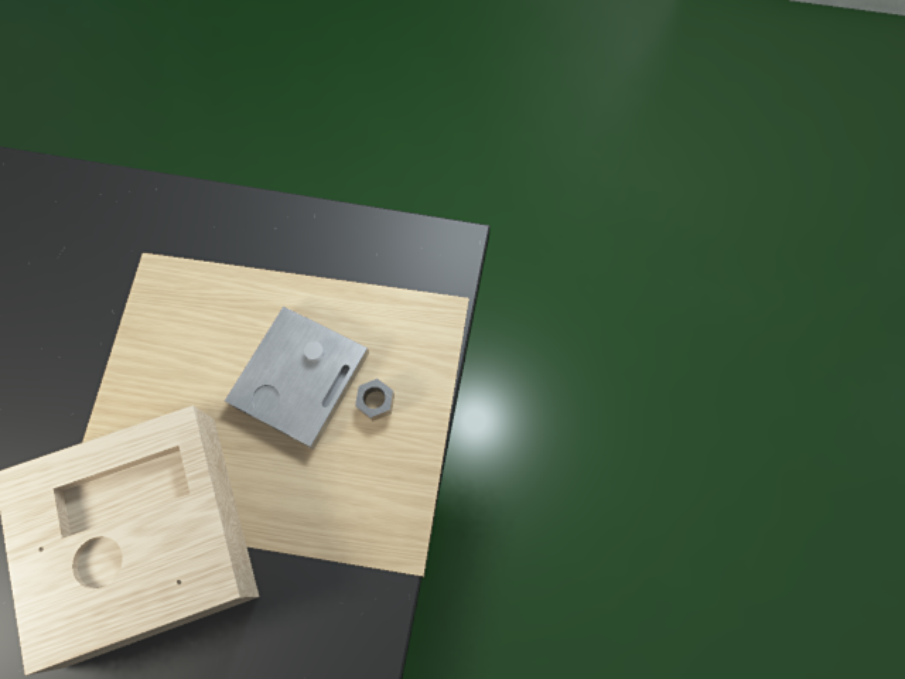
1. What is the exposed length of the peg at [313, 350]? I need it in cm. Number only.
1.1
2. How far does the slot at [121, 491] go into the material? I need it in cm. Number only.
1.9
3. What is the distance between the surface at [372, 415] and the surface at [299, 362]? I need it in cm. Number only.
10.4
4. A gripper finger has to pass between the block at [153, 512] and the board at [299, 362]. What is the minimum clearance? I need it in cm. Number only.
2.2
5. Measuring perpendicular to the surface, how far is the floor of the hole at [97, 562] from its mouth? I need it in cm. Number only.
1.1
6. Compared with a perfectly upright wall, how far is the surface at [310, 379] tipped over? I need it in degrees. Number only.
90
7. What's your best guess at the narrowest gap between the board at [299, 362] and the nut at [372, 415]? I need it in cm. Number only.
1.3
